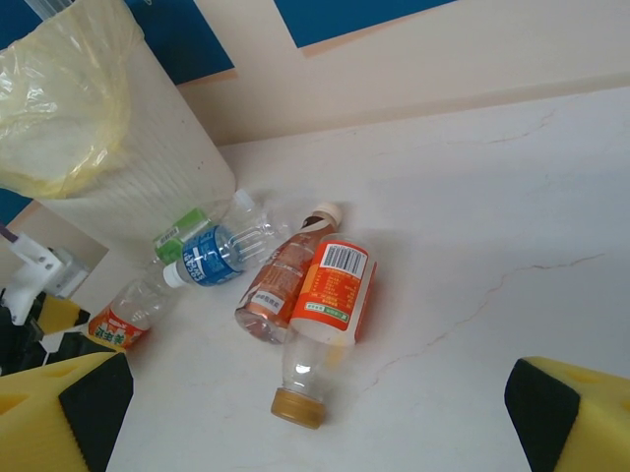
Quick one: down or up in the image to get the gripper clear of the yellow bag @ (x=59, y=108)? down
Which side of the frame must the yellow bag @ (x=59, y=108) be shifted toward so it is in line with the gripper? right
Up or down in the image: which way must the bin @ (x=148, y=167) move to reach the tan cap @ (x=298, y=408)? down
To get the tan cap @ (x=298, y=408) over to the bin @ (x=148, y=167), would it have to go right or left in the image? left
Is the tan cap @ (x=298, y=408) supposed to come closer to the camera or go farther from the camera to get to the bin @ (x=148, y=167)? farther
